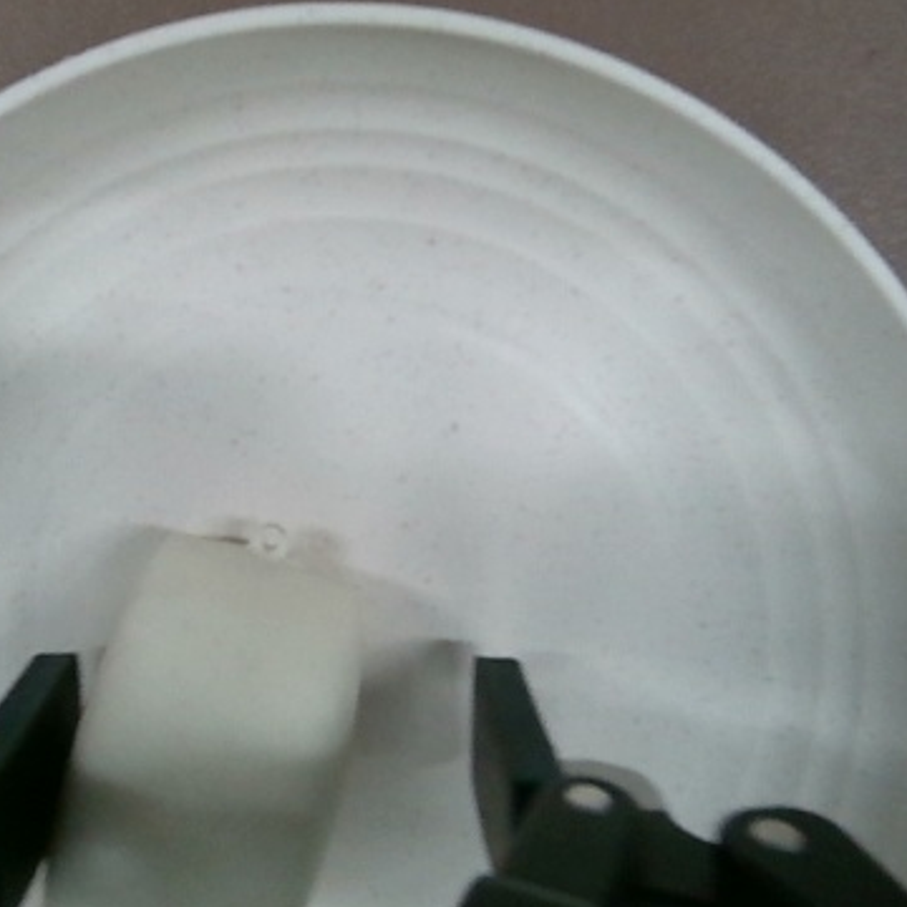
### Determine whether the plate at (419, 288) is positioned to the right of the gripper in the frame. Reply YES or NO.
YES

